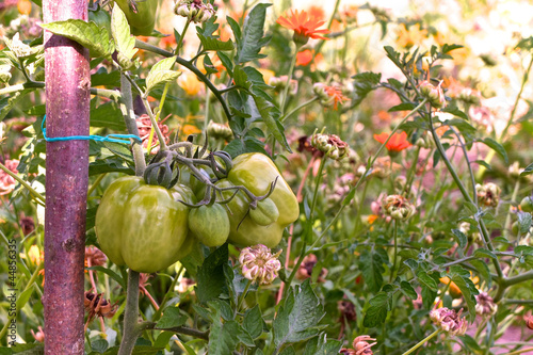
(1) Is the breadth of the green tomato at [143, 224] smaller than 40 millimeters?
Solution: No.
(2) What is the length of the orange flower at [303, 26] at its widest or tallest, whichever is longer in mm?
Solution: 60 millimeters.
(3) The green leaf at [84, 35] — how long is it in mm?
Solution: 53 millimeters.
(4) To grasp the flower stem at [288, 81], what opening width is needed in mm?
Solution: 4 millimeters.
